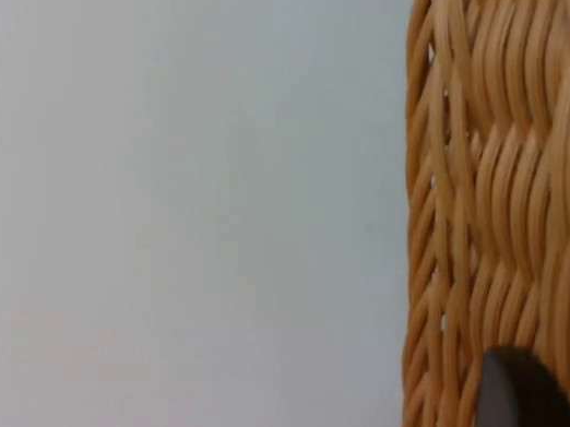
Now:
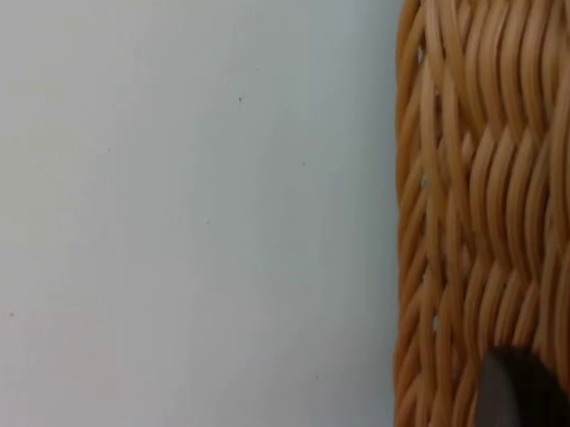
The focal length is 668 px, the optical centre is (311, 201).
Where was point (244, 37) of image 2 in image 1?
out of view
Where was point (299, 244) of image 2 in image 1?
[59, 261]
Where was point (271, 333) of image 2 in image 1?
[27, 369]
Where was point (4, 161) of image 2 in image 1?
out of view
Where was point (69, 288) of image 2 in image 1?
out of view
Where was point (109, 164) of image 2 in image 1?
out of view
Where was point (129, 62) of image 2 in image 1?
out of view
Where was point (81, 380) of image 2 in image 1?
out of view
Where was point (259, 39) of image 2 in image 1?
out of view
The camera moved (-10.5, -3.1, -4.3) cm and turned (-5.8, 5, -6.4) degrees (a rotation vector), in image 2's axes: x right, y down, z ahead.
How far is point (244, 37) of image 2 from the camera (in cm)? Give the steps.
Match in image 1: out of view, so can't triangulate
Depth by eye ≈ 25.1 cm
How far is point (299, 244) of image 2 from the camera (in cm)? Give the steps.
Match in image 1: (59, 261)
Lens distortion: small
Corrected for the turn = (59, 261) rotated by (5.8, -5, 6.4) degrees = (-11, 162)
Shift in x = -11 - 299 = -310 px
Pixels from centre = -11 - 311 = -322 px
Depth = (focal length * move right - pixels from centre * move ahead) / shift = (668 * (-10.5) - (-322) * (-4.3)) / (-310) = (-7014 - 1384.6) / (-310) = -8398.6 / (-310) = 27.1 cm
